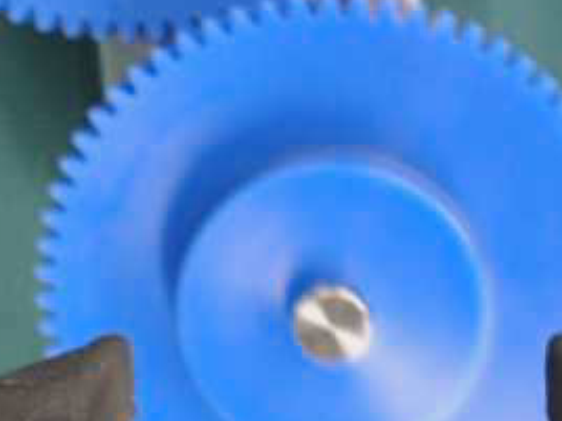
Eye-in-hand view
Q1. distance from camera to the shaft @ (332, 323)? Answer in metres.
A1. About 0.212 m.

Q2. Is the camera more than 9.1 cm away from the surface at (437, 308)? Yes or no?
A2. Yes.

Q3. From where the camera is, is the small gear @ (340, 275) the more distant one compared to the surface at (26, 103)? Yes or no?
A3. No.

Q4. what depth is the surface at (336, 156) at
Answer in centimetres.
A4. About 21.3 cm.

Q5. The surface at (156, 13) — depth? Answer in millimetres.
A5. About 234 mm.

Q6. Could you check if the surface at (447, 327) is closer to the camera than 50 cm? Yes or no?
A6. Yes.

